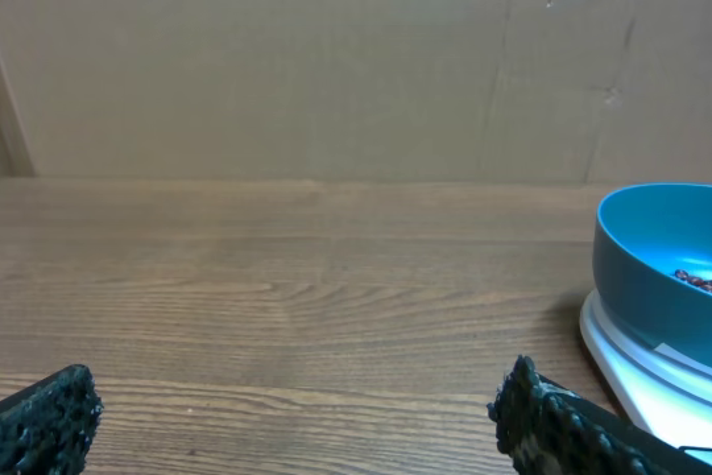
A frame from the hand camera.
the white scale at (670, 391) left/right from fingers ... Right: 223 mm
lateral correction for the blue bowl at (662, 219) ... Right
tool-frame up/down offset to the white scale ... Down: 126 mm
forward TCP travel left to the blue bowl ... 235 mm
the white scale along-axis offset from the fingertips ... 122 mm
